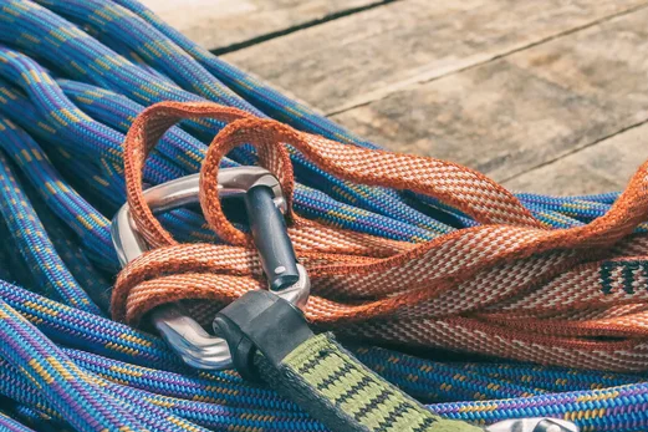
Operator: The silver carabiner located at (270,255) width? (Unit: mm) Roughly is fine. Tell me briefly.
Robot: Something like 65 mm.
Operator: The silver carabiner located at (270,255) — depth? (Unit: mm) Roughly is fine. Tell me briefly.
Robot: About 483 mm from the camera.
